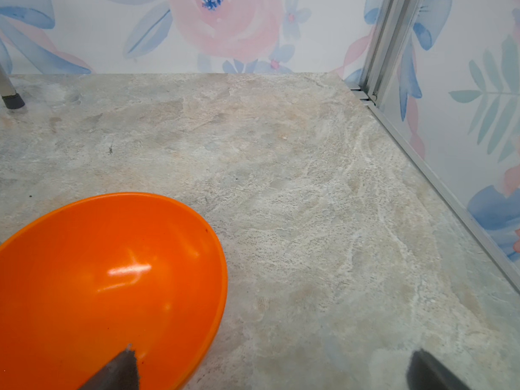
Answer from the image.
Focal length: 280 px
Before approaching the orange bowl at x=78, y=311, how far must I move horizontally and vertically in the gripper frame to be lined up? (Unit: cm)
It's 10.7 centimeters to the left and 2.8 centimeters down.

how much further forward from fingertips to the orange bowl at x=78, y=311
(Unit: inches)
Approximately 1.9 inches.

